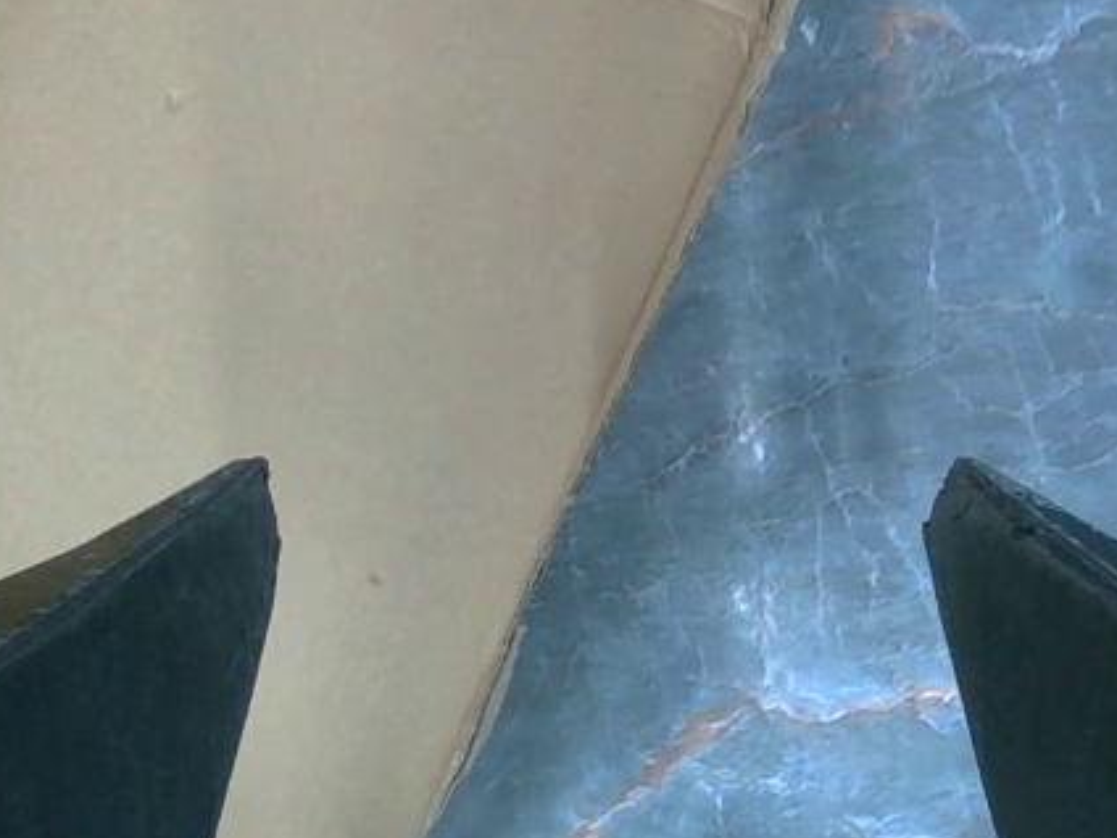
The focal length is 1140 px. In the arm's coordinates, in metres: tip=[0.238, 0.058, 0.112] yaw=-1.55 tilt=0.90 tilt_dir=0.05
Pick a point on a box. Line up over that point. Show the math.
Box: pixel (180, 54)
Where the gripper would land: (627, 435)
Offset right in the image ≈ -0.100 m
Offset up in the image ≈ 0.086 m
Image right, in the arm's axes = (cos(yaw), sin(yaw)) = (cos(-1.55), sin(-1.55)) = (0.021, -1.000)
Image up, in the arm's axes = (-sin(yaw), cos(yaw)) = (1.000, 0.021)
Move = offset right × image right + offset up × image up = -0.100 × (0.021, -1.000) + 0.086 × (1.000, 0.021) = (0.084, 0.102) m
New position = tip + move = (0.238, 0.058) + (0.084, 0.102) = (0.322, 0.160) m
Distance to move = √(0.084² + 0.102²) = 0.132 m
Lined up already (within 0.02 m)? 0.132 ≥ 0.02, so no
